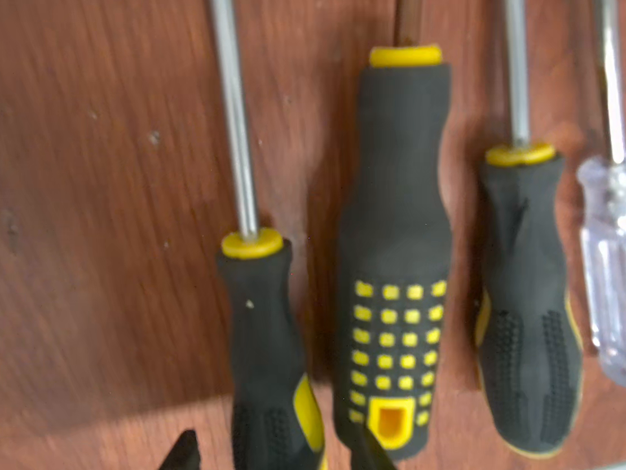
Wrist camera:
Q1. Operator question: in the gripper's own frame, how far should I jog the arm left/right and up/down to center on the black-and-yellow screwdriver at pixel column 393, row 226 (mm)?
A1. It's 24mm right and 50mm up in the gripper's frame.

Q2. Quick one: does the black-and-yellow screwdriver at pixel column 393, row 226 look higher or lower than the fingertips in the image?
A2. The black-and-yellow screwdriver at pixel column 393, row 226 is higher in the image.

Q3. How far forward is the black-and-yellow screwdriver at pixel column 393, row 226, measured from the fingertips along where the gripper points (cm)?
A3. About 1.0cm.

